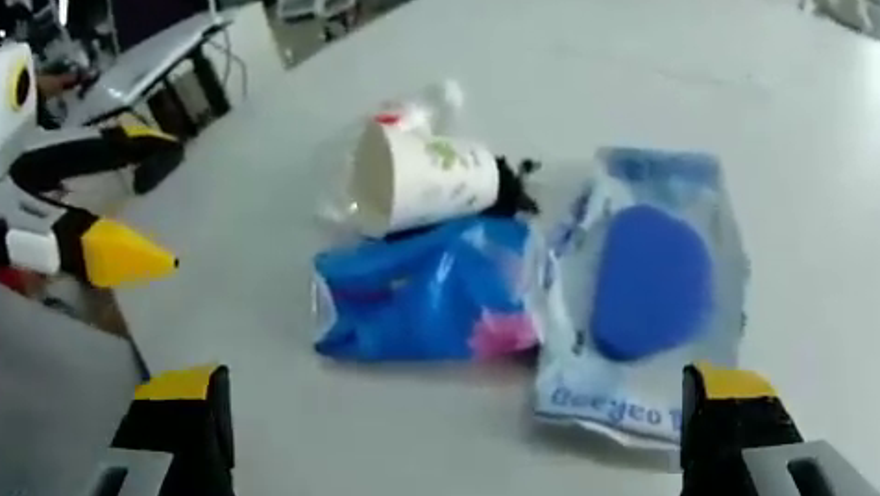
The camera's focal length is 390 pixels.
the bag @ (435, 295) grip opening (centimeters) = 7
true length of the white paper cup (centimeters) = 9
the bag @ (435, 295)–the white paper cup @ (415, 180) distance (centimeters) = 7
the white paper cup real width (centimeters) = 5
